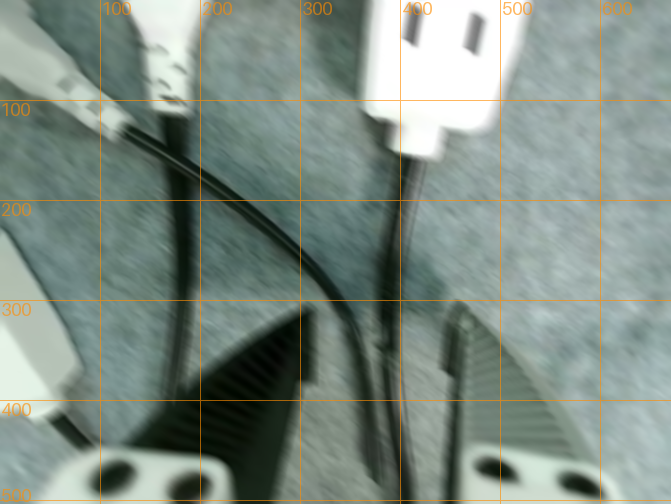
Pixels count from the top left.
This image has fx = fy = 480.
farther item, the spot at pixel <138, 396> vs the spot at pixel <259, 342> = the spot at pixel <138, 396>
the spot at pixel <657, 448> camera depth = 5.4 in
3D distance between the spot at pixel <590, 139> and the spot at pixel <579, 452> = 2.9 in
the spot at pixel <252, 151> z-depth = 4.8 in
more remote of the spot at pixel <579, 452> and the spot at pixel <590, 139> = the spot at pixel <590, 139>
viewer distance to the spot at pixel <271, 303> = 5.3 in
